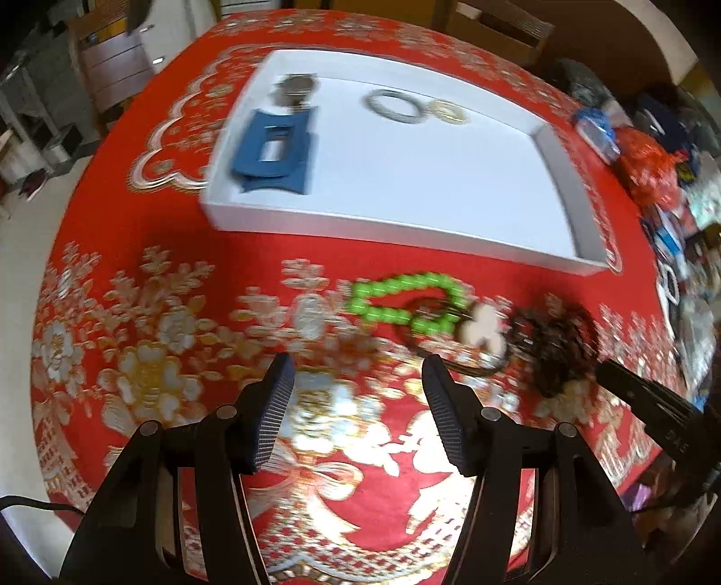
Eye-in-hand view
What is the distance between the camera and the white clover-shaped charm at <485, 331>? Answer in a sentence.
Along the camera's viewing axis, the white clover-shaped charm at <485, 331> is 16.6 centimeters out.
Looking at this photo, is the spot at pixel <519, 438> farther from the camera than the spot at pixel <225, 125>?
nope
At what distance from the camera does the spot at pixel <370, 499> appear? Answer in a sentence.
The spot at pixel <370, 499> has a depth from the camera of 13.2 centimeters.
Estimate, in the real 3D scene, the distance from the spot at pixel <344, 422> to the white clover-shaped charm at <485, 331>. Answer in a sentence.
The segment joining the spot at pixel <344, 422> and the white clover-shaped charm at <485, 331> has a length of 10.4 centimeters.
